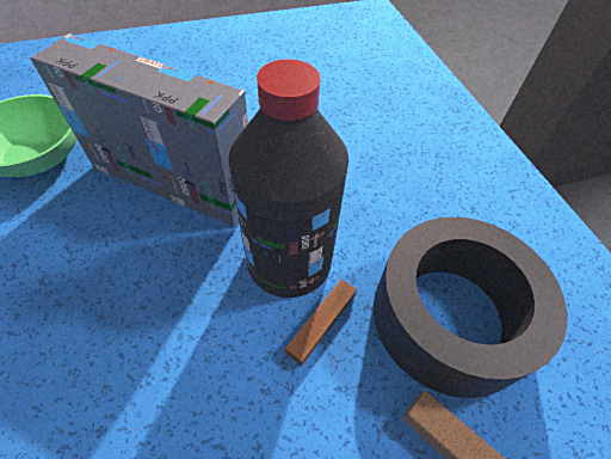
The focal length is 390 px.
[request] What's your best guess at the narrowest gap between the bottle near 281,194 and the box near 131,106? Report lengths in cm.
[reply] About 2.2 centimetres
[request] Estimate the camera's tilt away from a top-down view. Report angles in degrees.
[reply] About 35°
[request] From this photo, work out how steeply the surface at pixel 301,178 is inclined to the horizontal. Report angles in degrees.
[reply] About 57°
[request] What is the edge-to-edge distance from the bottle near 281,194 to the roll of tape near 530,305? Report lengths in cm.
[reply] About 3.9 centimetres
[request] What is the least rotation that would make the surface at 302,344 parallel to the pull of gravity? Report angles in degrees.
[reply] About 89°
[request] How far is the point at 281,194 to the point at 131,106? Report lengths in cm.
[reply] About 14.1 centimetres
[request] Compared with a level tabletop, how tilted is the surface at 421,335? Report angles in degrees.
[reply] About 1°
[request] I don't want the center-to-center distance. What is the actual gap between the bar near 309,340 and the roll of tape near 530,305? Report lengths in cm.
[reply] About 1.5 centimetres
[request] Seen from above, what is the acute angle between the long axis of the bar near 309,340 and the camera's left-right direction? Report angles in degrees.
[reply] About 53°
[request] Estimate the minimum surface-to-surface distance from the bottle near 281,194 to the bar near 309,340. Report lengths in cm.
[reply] About 1.2 centimetres
